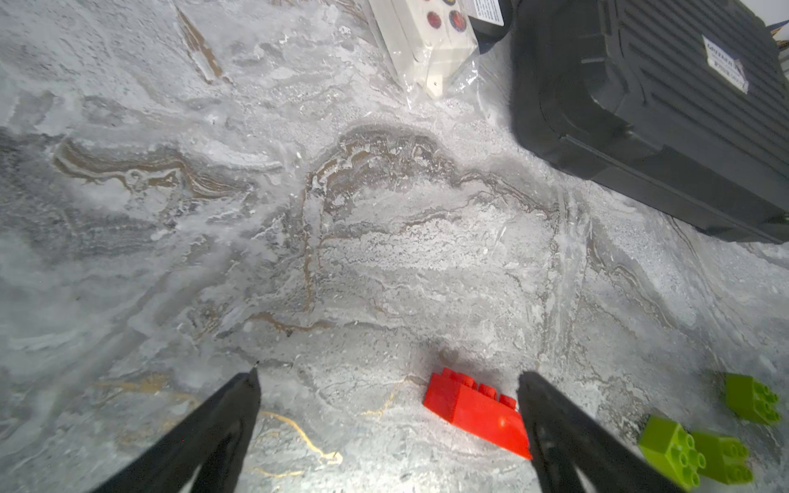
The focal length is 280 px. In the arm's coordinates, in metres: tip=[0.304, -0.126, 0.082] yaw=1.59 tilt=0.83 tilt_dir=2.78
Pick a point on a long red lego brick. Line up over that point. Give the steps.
Long red lego brick: at (461, 401)
Going straight down, the gripper lands at: (342, 361)
Offset right in the picture ≈ 0.058 m
Offset up in the picture ≈ -0.018 m
Picture right, in the arm's axes = (cos(yaw), sin(yaw)) = (cos(1.59), sin(1.59)) = (-0.019, 1.000)
Picture up, in the arm's axes = (-sin(yaw), cos(yaw)) = (-1.000, -0.019)
Move = offset right × picture right + offset up × picture up = 0.058 × (-0.019, 1.000) + (-0.018) × (-1.000, -0.019) = (0.017, 0.058) m
New position = tip + move = (0.304, -0.126) + (0.017, 0.058) = (0.321, -0.068) m
Length of the move = √(0.017² + 0.058²) = 0.060 m
Lined up before moving (within 0.02 m)? 0.060 ≥ 0.02, so no
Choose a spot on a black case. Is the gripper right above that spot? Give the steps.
Black case: at (626, 110)
Going straight down, the gripper lands at: (342, 361)
Offset right in the picture ≈ 0.177 m
Offset up in the picture ≈ 0.154 m
Picture right, in the arm's axes = (cos(yaw), sin(yaw)) = (cos(1.59), sin(1.59)) = (-0.019, 1.000)
Picture up, in the arm's axes = (-sin(yaw), cos(yaw)) = (-1.000, -0.019)
Move = offset right × picture right + offset up × picture up = 0.177 × (-0.019, 1.000) + 0.154 × (-1.000, -0.019) = (-0.157, 0.174) m
New position = tip + move = (0.304, -0.126) + (-0.157, 0.174) = (0.147, 0.048) m
Length of the move = √((-0.157)² + 0.174²) = 0.234 m
Lined up (within 0.02 m)? 0.234 ≥ 0.02, so no
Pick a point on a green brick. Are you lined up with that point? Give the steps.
Green brick: at (667, 444)
Going straight down, the gripper lands at: (342, 361)
Offset right in the picture ≈ 0.254 m
Offset up in the picture ≈ -0.066 m
Picture right, in the arm's axes = (cos(yaw), sin(yaw)) = (cos(1.59), sin(1.59)) = (-0.019, 1.000)
Picture up, in the arm's axes = (-sin(yaw), cos(yaw)) = (-1.000, -0.019)
Move = offset right × picture right + offset up × picture up = 0.254 × (-0.019, 1.000) + (-0.066) × (-1.000, -0.019) = (0.061, 0.255) m
New position = tip + move = (0.304, -0.126) + (0.061, 0.255) = (0.365, 0.129) m
Length of the move = √(0.061² + 0.255²) = 0.262 m
Lined up (within 0.02 m)? 0.262 ≥ 0.02, so no
